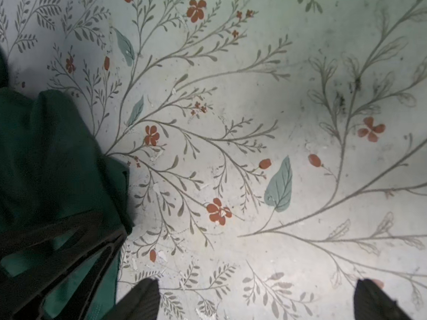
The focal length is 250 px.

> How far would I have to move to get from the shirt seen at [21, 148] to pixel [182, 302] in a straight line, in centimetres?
17.6
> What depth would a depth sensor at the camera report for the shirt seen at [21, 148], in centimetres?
23.6
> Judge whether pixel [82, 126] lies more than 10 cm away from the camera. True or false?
True.
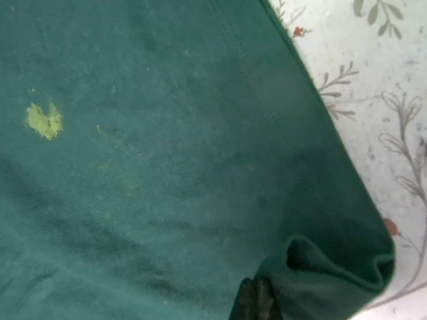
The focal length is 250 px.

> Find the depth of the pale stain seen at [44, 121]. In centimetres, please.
15.6
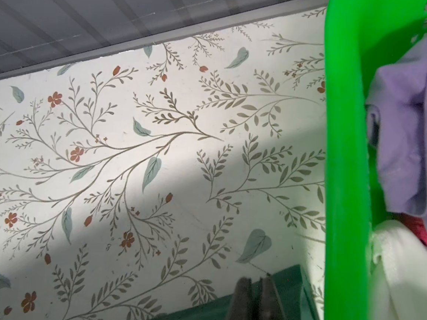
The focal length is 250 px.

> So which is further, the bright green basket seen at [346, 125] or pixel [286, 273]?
pixel [286, 273]
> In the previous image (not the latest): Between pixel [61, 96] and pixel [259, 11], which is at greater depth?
pixel [61, 96]
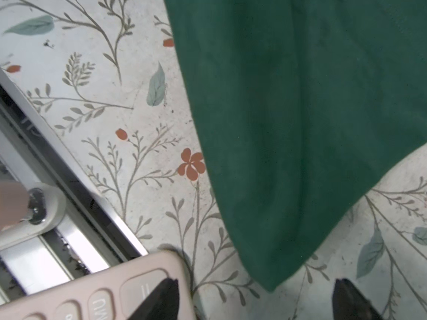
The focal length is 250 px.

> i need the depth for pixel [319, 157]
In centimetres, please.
13.1
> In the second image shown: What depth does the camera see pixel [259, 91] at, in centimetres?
11.4
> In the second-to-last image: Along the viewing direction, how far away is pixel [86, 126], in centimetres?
29.6
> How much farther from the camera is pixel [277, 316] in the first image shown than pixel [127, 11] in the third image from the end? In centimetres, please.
3.0
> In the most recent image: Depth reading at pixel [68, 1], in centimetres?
20.4
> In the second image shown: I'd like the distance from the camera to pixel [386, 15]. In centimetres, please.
9.2
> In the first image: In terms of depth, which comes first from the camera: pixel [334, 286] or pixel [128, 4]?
pixel [334, 286]
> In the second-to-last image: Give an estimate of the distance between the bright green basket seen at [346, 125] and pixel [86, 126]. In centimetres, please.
27.1
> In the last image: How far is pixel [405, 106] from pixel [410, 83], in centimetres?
1.7
